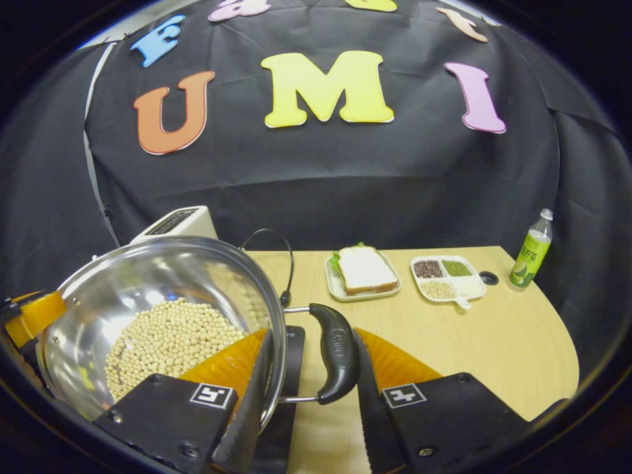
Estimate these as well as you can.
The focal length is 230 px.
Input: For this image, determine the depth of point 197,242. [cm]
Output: approximately 21.8 cm
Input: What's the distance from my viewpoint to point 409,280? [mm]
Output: approximately 451 mm
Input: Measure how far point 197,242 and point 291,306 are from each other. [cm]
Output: approximately 25.3 cm
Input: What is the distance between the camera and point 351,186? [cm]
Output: approximately 62.2 cm
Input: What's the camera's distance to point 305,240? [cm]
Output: approximately 70.6 cm
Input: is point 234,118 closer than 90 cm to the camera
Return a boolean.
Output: true
